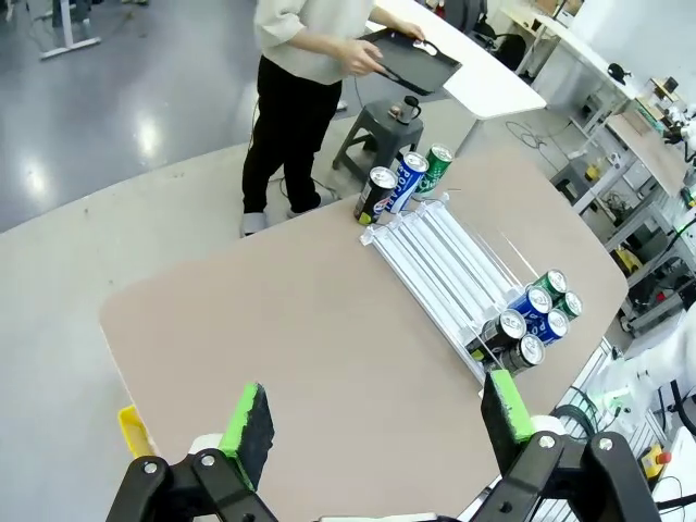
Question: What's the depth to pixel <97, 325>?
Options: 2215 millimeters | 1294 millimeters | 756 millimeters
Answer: 1294 millimeters

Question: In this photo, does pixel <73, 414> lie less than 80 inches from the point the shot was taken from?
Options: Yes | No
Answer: Yes

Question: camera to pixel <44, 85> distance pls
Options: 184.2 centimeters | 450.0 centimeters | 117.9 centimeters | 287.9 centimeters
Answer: 184.2 centimeters

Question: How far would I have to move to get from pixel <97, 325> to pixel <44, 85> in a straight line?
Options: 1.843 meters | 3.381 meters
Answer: 1.843 meters

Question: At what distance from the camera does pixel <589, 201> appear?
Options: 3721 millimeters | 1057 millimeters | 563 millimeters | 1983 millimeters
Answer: 1983 millimeters

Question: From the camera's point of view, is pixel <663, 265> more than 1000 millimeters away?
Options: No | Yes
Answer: Yes

